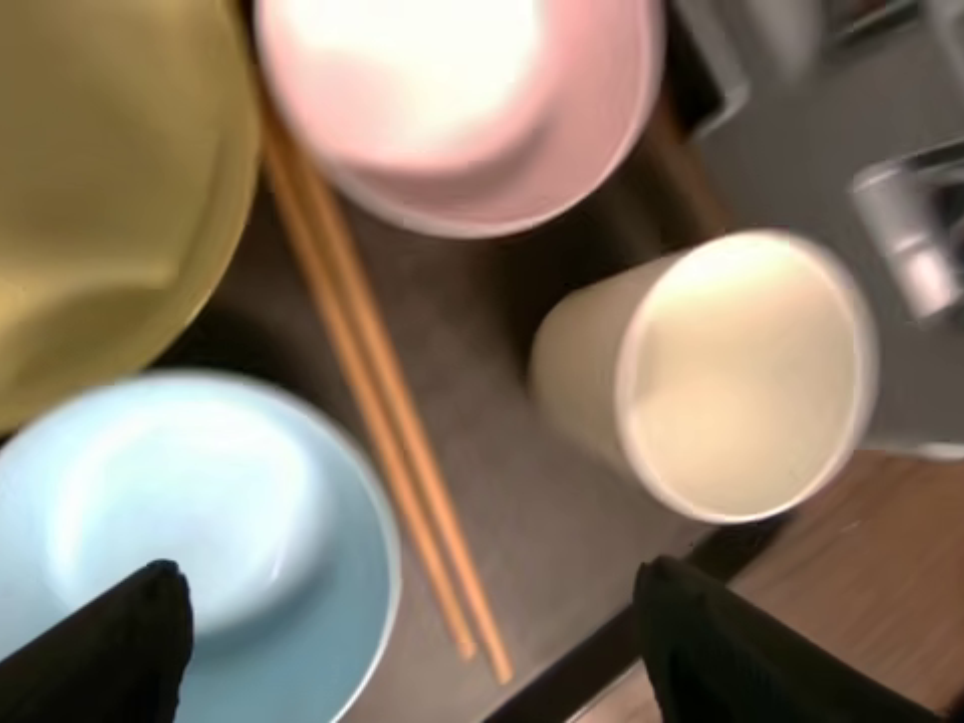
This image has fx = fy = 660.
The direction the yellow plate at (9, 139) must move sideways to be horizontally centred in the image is right.
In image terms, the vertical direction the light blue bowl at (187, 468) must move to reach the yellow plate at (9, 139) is up.
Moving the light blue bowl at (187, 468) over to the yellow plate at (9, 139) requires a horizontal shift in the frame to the left.
